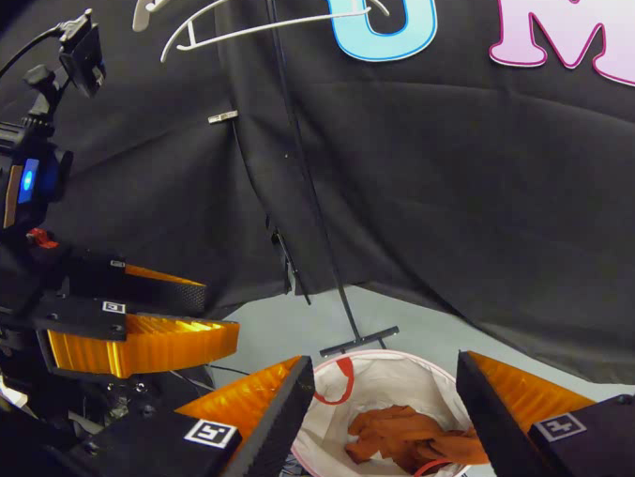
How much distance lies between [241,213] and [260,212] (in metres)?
0.081

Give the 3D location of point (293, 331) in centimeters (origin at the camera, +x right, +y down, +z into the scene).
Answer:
(-12.7, 48.7, 132.6)

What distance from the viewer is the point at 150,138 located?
84.3cm

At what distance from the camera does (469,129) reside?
0.531 meters

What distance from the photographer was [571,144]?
0.381 m

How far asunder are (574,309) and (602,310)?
0.092 meters

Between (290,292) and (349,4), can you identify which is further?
(290,292)

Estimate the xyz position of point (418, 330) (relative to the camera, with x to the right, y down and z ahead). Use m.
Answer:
(0.392, 0.424, 1.102)

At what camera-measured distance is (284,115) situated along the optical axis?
87.6cm

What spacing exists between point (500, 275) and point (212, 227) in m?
1.041

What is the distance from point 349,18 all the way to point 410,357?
86.7cm

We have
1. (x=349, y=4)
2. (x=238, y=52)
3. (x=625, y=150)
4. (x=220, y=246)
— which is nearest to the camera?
(x=625, y=150)

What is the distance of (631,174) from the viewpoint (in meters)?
0.307

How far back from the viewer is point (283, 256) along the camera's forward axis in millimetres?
1323

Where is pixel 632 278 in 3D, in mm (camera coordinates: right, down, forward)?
(737, 127, 405)

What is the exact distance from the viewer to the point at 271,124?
0.936m

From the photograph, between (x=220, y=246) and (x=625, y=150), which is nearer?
(x=625, y=150)

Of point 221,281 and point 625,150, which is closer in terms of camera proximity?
point 625,150

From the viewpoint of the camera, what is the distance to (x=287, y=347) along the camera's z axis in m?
1.261

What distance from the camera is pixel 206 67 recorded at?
0.827 meters

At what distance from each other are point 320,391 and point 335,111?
0.791 m

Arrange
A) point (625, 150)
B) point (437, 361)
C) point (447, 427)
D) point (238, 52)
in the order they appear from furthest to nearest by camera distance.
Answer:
1. point (437, 361)
2. point (238, 52)
3. point (447, 427)
4. point (625, 150)

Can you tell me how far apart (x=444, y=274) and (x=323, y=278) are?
651mm
